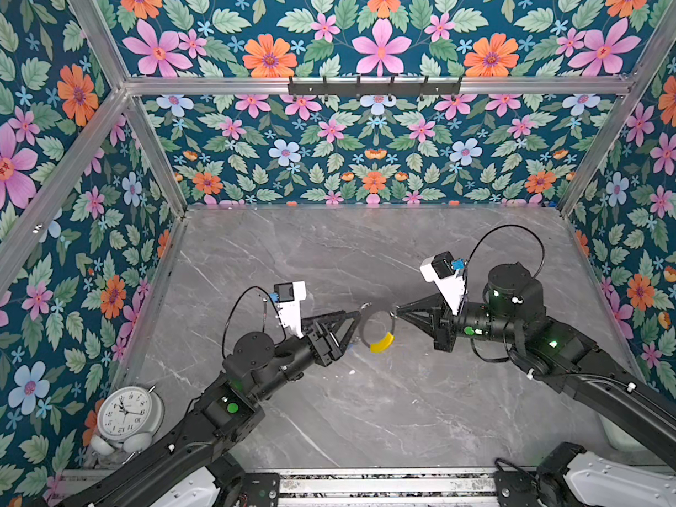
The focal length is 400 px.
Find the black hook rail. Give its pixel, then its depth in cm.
(325, 87), 94.0 cm
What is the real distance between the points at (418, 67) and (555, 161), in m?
0.508
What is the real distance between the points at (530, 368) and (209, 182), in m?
1.000
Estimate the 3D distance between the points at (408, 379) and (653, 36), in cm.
91.9
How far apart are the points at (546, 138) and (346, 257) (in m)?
0.631
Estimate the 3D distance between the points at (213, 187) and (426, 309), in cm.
82.6
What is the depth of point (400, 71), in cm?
94.7
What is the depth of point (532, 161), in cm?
114.9
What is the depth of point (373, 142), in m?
1.098
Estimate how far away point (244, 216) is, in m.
1.212
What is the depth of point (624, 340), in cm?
100.8
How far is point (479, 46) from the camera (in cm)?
89.7
